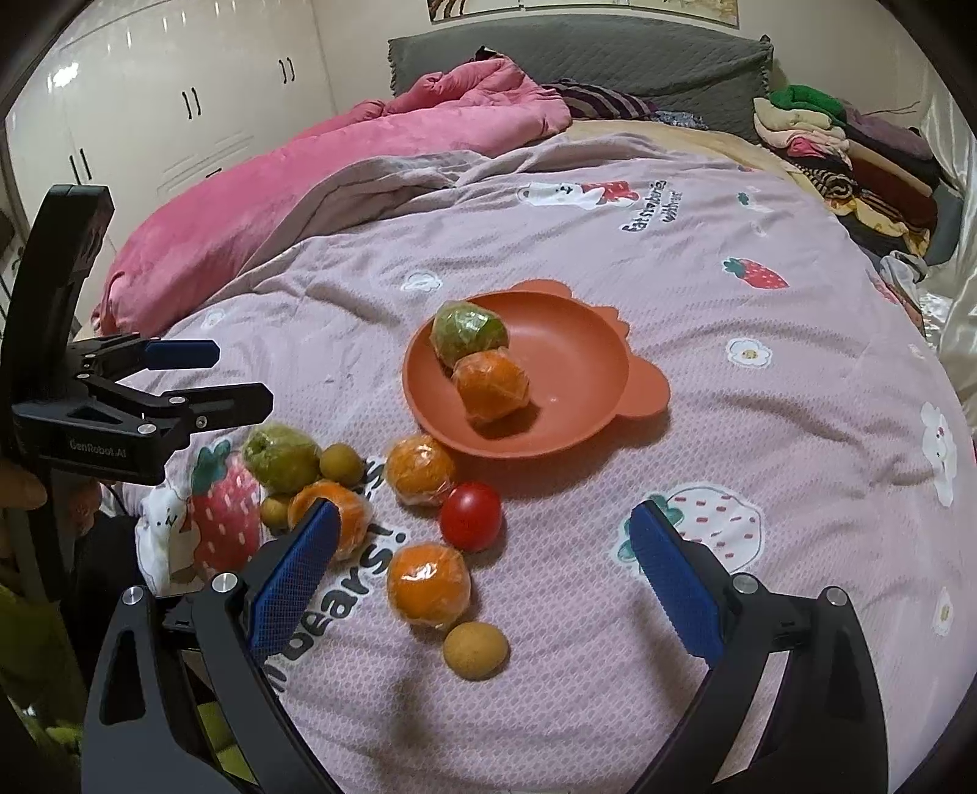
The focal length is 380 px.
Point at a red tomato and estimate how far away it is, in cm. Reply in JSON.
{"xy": [469, 519], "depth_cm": 16.3}
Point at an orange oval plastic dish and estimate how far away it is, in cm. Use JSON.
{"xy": [571, 349], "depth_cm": 24.0}
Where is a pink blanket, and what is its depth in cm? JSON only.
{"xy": [198, 240], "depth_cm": 34.5}
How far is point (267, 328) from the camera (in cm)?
31.7
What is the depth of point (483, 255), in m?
0.324
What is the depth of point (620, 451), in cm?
18.2
